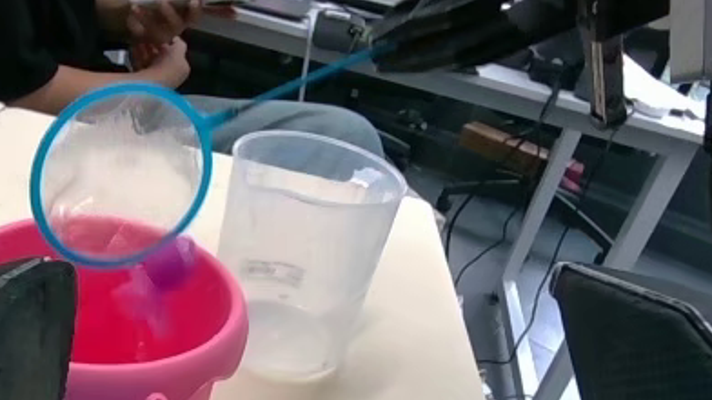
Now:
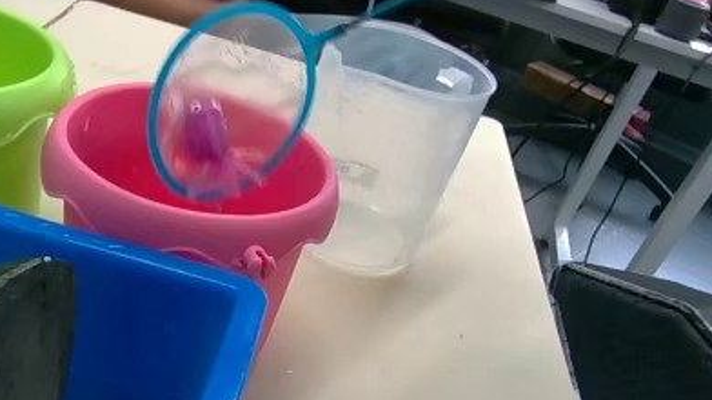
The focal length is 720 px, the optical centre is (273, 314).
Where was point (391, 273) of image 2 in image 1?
[320, 377]
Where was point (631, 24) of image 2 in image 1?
[551, 91]
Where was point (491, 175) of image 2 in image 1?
[420, 260]
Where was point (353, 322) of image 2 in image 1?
out of view
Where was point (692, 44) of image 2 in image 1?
hidden
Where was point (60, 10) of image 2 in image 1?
out of view
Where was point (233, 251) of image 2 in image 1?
out of view
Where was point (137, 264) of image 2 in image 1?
out of view
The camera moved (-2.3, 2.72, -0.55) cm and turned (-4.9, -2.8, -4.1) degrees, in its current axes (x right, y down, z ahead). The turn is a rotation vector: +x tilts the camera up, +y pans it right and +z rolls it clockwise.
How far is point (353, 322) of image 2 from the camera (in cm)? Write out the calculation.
Match in image 1: out of view, so can't triangulate
Depth ≈ 38.6 cm
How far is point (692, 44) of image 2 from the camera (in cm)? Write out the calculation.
Match in image 1: hidden, so can't triangulate
Depth ≈ 101.0 cm
